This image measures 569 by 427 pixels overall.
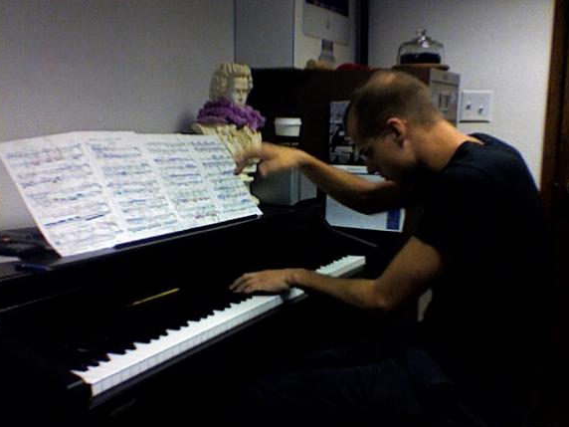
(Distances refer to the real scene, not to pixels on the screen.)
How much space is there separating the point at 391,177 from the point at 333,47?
110 centimetres

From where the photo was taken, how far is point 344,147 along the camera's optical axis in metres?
2.17

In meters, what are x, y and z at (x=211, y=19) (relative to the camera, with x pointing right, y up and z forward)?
(-0.25, 0.68, 2.13)

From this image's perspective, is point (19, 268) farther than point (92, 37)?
No

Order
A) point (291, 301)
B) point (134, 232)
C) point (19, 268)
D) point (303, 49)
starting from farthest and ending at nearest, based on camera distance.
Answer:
point (303, 49) → point (291, 301) → point (134, 232) → point (19, 268)

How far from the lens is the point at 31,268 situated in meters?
1.08

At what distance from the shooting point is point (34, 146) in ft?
4.00

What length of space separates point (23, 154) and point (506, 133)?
6.15 feet

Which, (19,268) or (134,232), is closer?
(19,268)

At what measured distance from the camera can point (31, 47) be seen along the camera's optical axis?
1.54 meters

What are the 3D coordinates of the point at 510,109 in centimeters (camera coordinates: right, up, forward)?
(89, 41, 241)

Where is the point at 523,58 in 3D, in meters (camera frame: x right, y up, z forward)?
(0.92, 0.60, 2.36)

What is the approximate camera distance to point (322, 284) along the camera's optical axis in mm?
1465

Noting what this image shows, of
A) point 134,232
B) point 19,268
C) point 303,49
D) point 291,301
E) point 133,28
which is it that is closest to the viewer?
point 19,268

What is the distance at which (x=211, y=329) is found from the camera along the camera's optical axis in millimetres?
1268

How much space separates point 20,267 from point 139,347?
259mm

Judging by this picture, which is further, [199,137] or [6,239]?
[199,137]

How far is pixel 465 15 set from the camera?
2458 mm

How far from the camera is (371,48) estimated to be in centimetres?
267

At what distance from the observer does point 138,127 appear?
187cm

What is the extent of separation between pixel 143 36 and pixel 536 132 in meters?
1.51

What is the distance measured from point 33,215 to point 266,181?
3.02 ft

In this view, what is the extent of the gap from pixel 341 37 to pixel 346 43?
7 cm
